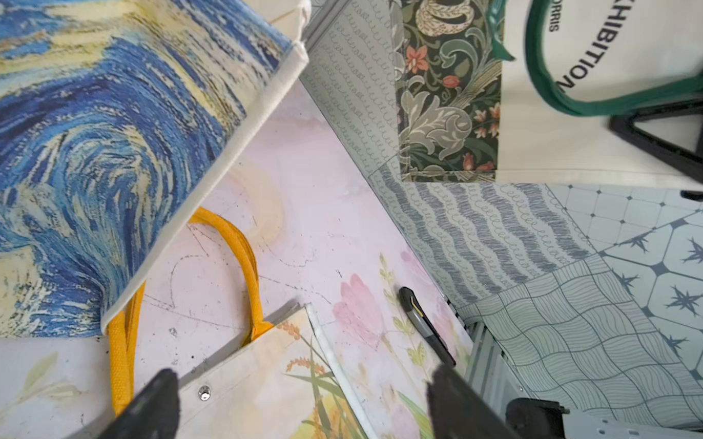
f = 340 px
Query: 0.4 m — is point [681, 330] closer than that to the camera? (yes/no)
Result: no
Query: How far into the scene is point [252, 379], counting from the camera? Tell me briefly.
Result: 0.367 m or so.
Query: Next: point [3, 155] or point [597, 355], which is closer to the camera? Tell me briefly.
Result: That's point [3, 155].
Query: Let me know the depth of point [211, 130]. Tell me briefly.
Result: The camera is 0.160 m from point [211, 130].
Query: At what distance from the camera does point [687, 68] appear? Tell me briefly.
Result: Estimated at 0.294 m.
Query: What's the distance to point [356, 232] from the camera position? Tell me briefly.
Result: It's roughly 0.648 m from the lens.
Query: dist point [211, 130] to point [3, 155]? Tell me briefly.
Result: About 0.107 m, straight-line.
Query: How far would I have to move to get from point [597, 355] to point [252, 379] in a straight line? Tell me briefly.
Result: Looks like 0.684 m.
